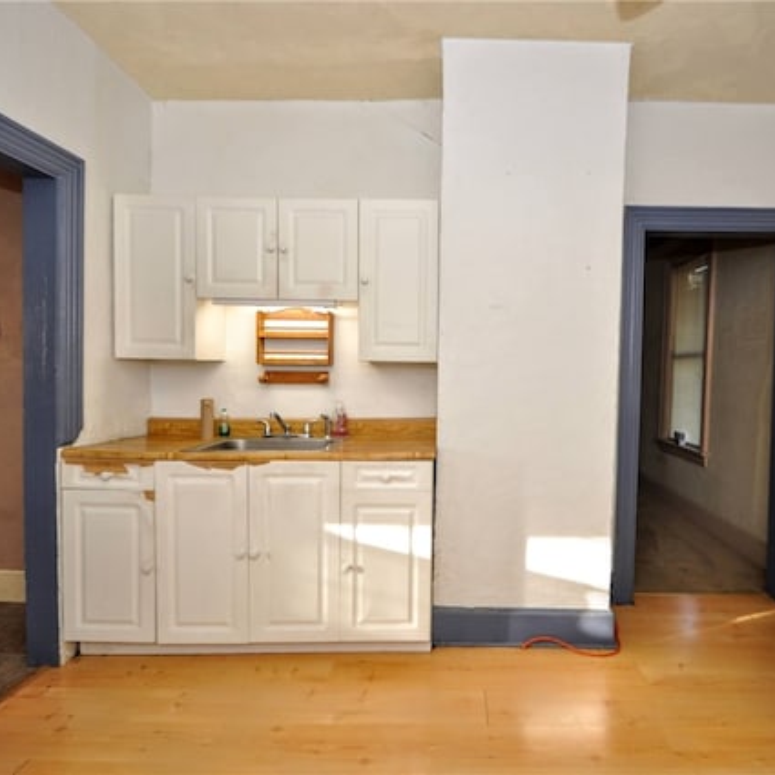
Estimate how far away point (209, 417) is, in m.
2.762
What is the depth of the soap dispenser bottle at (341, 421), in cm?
288.9
